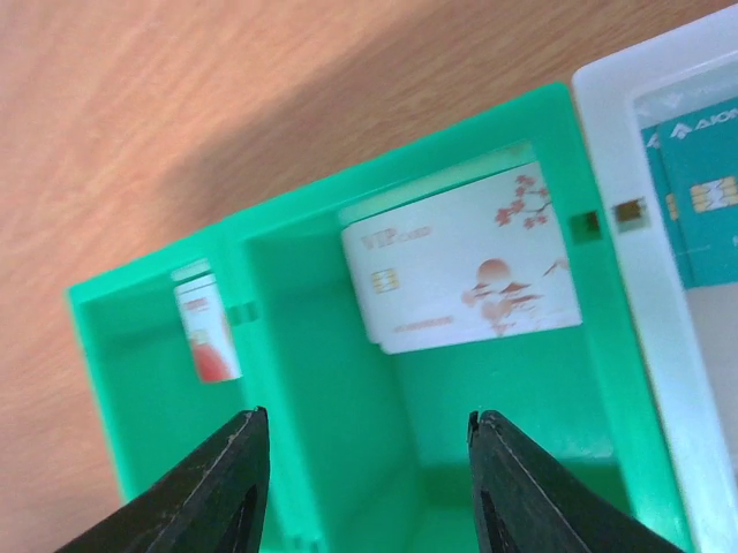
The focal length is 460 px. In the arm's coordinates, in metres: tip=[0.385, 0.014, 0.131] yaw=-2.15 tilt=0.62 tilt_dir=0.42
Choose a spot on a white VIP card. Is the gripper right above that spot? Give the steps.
White VIP card: at (465, 264)
Going straight down, the gripper lands at: (493, 334)
Gap right in the picture ≈ -0.011 m
Gap up in the picture ≈ 0.026 m
Picture right, in the arm's axes = (cos(yaw), sin(yaw)) = (cos(-2.15), sin(-2.15)) = (-0.547, -0.837)
Picture up, in the arm's axes = (-sin(yaw), cos(yaw)) = (0.837, -0.547)
Move = gap right × picture right + gap up × picture up = -0.011 × (-0.547, -0.837) + 0.026 × (0.837, -0.547) = (0.028, -0.005) m
Target = tip + move = (0.385, 0.014) + (0.028, -0.005) = (0.413, 0.009) m
Distance to move = √(0.028² + (-0.005)²) = 0.028 m
Lined up (within 0.02 m)? 0.028 ≥ 0.02, so no
